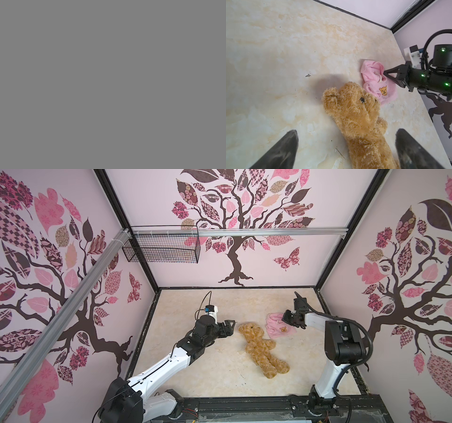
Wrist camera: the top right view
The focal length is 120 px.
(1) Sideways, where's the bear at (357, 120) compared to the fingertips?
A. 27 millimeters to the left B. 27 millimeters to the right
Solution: B
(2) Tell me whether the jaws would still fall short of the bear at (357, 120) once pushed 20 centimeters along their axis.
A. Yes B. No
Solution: B
